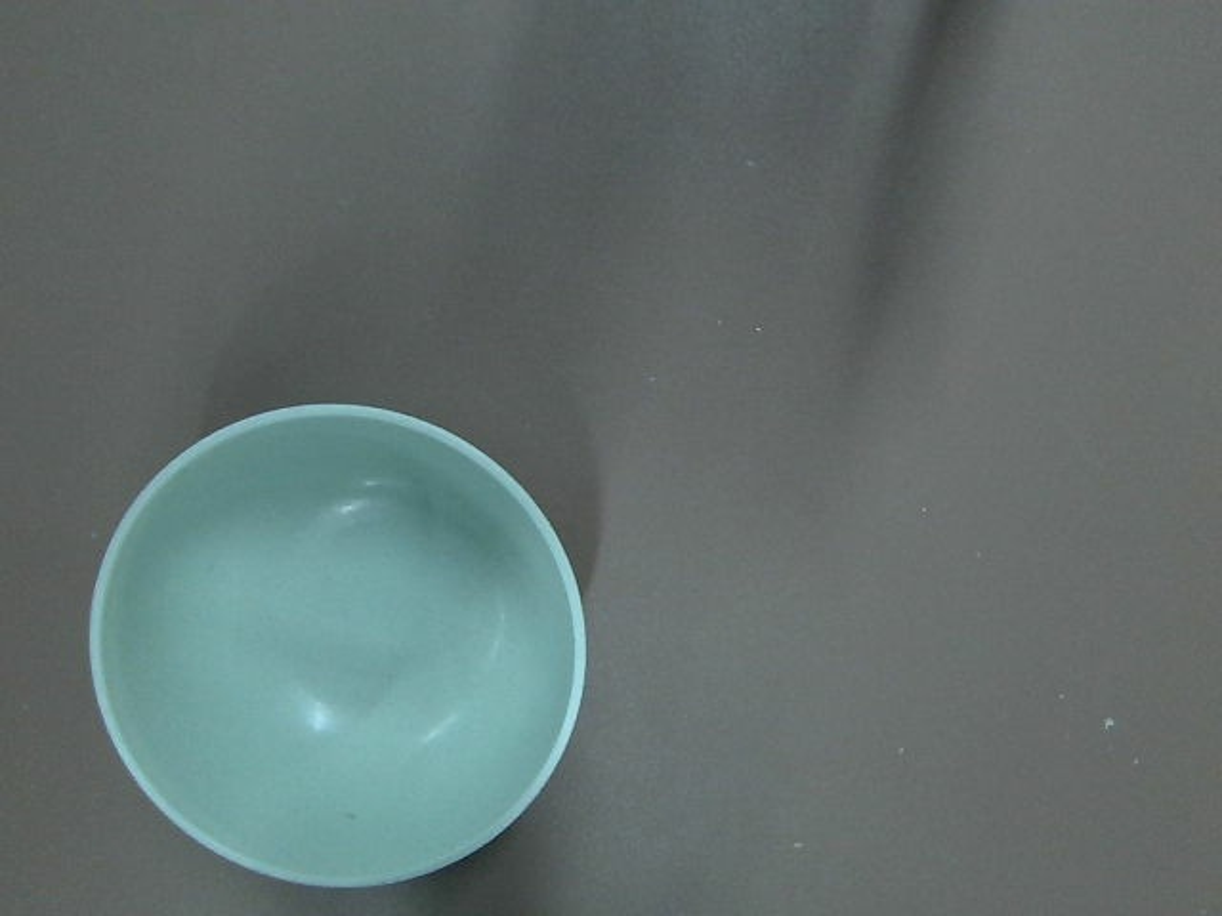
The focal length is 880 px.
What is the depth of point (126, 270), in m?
0.283
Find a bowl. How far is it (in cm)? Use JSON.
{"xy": [337, 634], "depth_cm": 28.7}
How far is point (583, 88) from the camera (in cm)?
28.0
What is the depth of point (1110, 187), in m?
0.286
